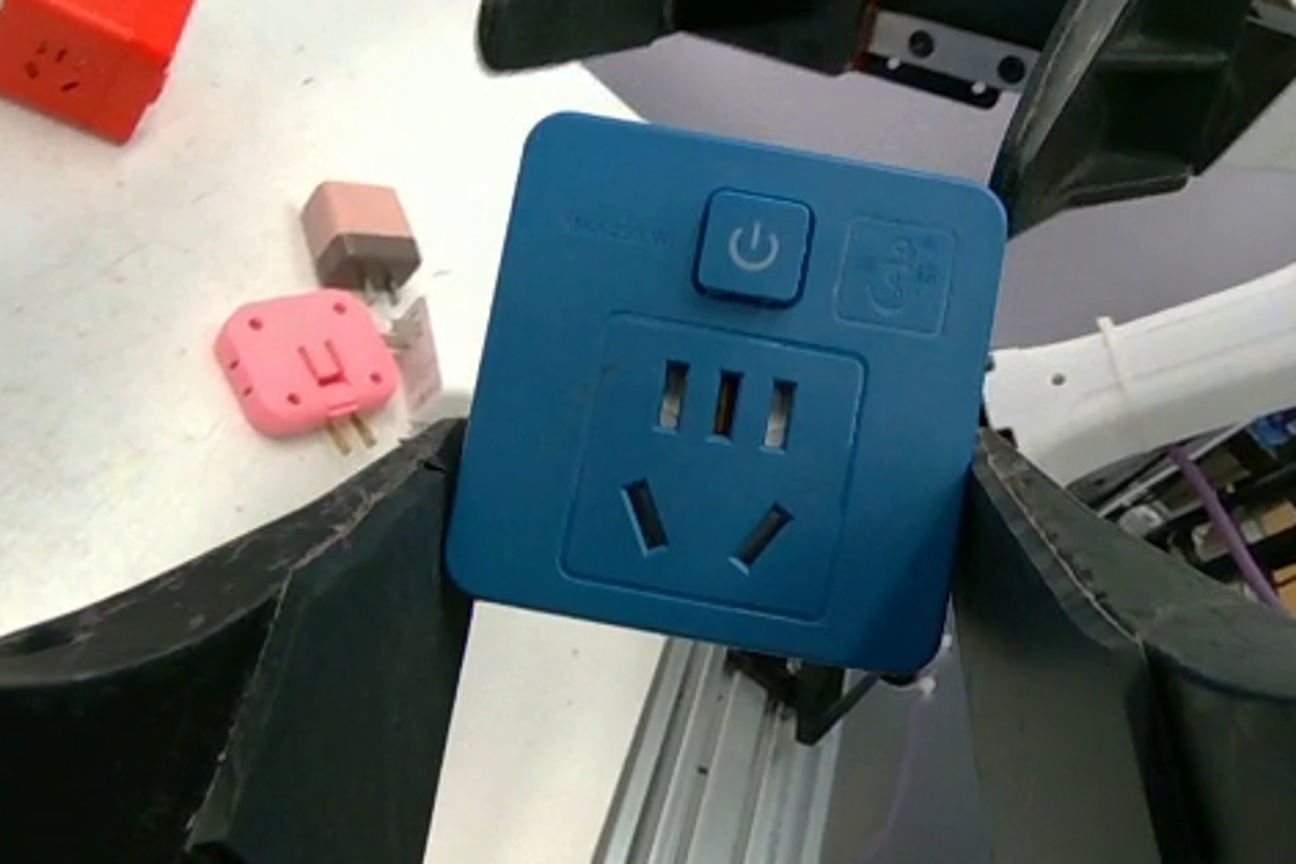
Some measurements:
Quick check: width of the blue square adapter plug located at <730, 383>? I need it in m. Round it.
0.06 m
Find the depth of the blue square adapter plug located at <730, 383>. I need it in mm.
129 mm
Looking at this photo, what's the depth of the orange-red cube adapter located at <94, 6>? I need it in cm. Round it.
41 cm
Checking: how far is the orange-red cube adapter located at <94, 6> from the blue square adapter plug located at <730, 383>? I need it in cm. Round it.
40 cm
